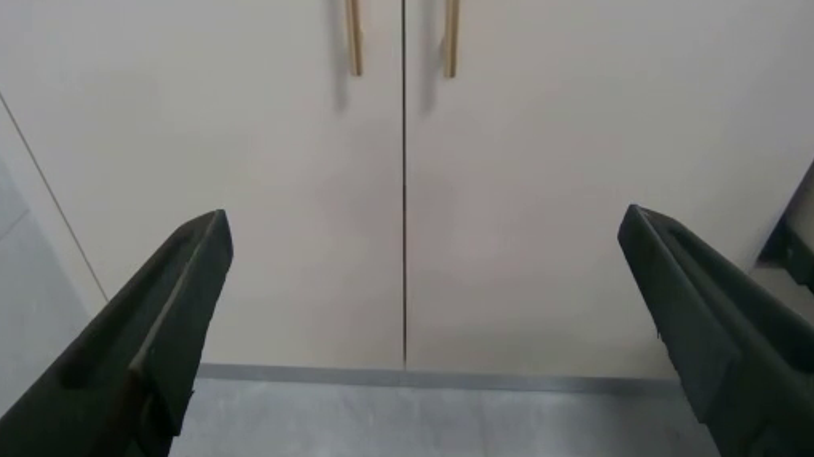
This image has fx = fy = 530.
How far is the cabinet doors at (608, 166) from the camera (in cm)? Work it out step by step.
Actual size ≈ 41.4 cm
Edge pixels: (407, 166), (808, 166)
Apparent size = 808 - 407 = 401 px
Distance = focal length * actual size / apparent size = 530 * 41.4 / 401 = 54.7 cm
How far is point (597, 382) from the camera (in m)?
0.87
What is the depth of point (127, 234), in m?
0.64
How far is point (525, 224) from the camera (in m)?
0.61
